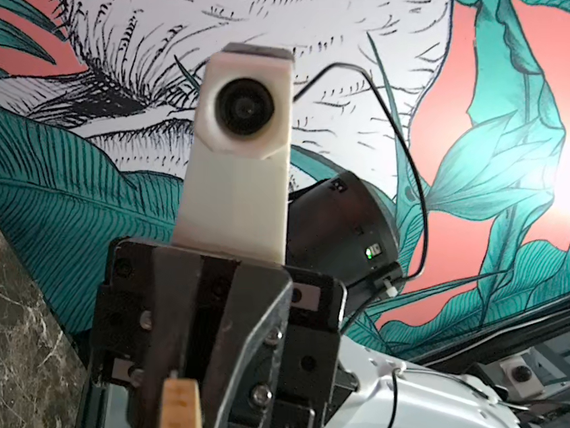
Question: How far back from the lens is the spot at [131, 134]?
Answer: 56.6 centimeters

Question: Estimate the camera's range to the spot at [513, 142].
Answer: 71.1 centimeters

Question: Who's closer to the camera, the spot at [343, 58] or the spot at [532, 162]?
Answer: the spot at [343, 58]

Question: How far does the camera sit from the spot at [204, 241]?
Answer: 19.3 centimeters

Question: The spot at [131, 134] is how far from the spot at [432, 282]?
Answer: 50.1 centimeters

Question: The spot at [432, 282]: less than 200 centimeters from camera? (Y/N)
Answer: Y

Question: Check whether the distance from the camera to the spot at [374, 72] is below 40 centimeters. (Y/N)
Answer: N

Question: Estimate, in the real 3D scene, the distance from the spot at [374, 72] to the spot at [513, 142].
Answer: 22.3 centimeters

